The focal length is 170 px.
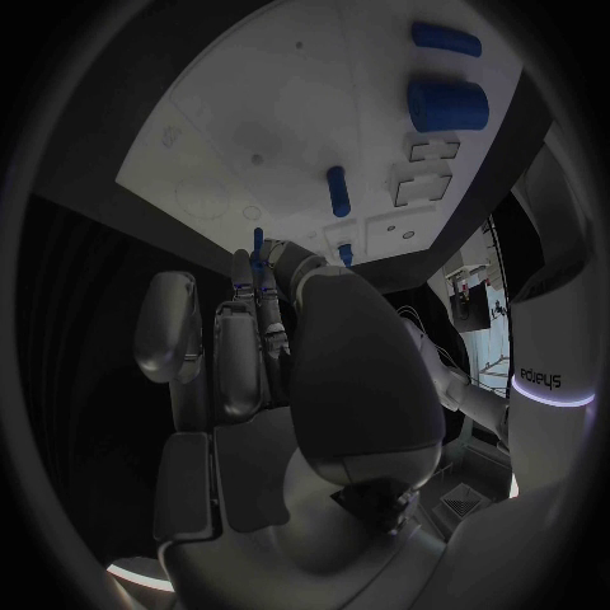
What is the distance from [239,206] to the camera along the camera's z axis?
0.179 m

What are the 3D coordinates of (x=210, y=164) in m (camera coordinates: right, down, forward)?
(-0.082, -0.102, 0.122)

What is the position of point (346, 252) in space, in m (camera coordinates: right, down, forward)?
(0.079, -0.072, 0.282)

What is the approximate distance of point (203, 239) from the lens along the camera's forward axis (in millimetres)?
230

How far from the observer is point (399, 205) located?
0.172 metres

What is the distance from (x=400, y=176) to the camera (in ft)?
0.454

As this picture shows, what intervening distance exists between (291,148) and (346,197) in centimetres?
5.6

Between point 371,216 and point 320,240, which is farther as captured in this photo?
point 320,240

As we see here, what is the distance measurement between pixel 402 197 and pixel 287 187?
5.05 inches

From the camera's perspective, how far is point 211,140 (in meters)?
0.092

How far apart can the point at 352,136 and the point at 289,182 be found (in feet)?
0.220

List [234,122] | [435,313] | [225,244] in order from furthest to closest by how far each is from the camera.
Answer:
[435,313], [225,244], [234,122]

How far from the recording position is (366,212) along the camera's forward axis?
0.214m

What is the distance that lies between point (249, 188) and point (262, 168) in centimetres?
2.7

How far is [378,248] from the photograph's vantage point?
31.1cm

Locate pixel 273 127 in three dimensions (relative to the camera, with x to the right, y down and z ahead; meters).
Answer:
(-0.019, -0.101, 0.096)

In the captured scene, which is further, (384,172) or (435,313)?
(435,313)

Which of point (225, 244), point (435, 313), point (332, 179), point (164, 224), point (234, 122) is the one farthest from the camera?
point (435, 313)

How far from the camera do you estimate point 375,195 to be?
0.600ft

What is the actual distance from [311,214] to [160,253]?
0.252 m

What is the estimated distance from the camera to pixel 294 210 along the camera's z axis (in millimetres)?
189

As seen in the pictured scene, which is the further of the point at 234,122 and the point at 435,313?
the point at 435,313

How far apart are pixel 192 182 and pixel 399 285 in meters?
0.714
